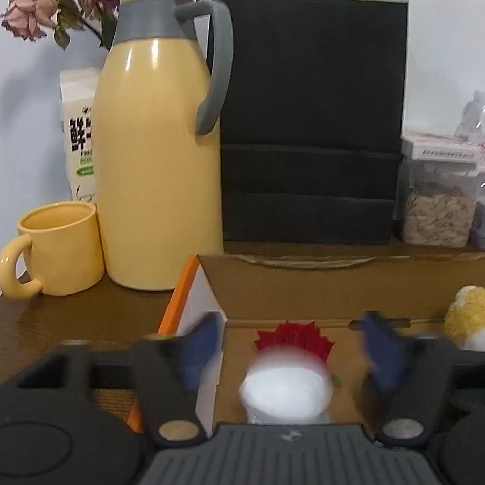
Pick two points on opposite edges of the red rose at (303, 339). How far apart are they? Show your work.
Actual size: about 5.7 cm
Opposite edges: (257, 332), (333, 345)
Size in the image = sqrt((333 - 257)^2 + (345 - 332)^2) = 77 px
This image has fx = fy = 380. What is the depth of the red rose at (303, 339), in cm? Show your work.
Depth = focal length * actual size / size in the image = 380 * 5.7 / 77 = 28.1 cm
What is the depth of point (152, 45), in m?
0.313
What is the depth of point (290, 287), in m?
0.316
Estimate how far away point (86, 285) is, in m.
0.364
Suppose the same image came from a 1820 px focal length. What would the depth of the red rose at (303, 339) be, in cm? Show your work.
Depth = focal length * actual size / size in the image = 1820 * 5.7 / 77 = 134.7 cm
